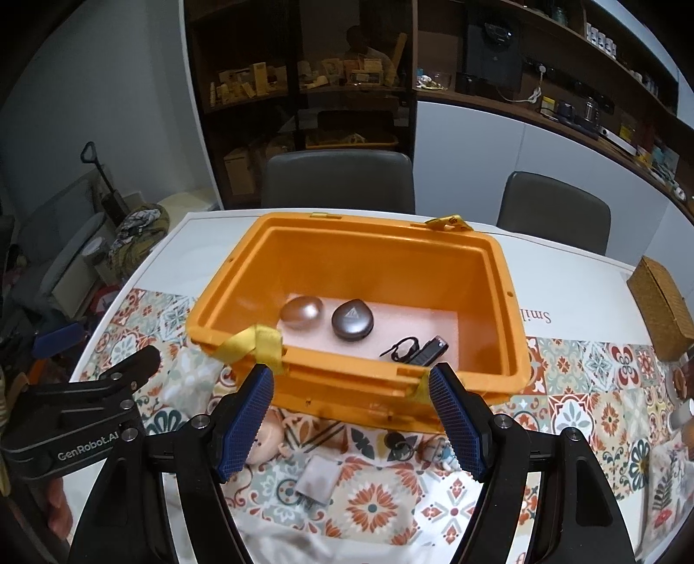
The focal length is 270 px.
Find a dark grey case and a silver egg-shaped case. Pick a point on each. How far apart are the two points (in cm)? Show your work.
Dark grey case: at (352, 320), depth ≈ 34.0 cm
Silver egg-shaped case: at (302, 311), depth ≈ 35.1 cm
Gap in the image plane ≈ 6.7 cm
Depth gap = 35.1 - 34.0 = 1.1 cm
Straight-line distance = √(gap in the image plane² + depth gap²) = √(6.7² + 1.1²) = 6.8 cm
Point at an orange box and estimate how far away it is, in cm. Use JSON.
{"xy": [503, 278], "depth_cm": 23.4}
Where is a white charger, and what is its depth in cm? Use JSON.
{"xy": [315, 480], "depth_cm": 22.6}
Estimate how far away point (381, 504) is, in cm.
22.3
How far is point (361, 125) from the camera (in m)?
1.093
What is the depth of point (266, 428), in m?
0.250
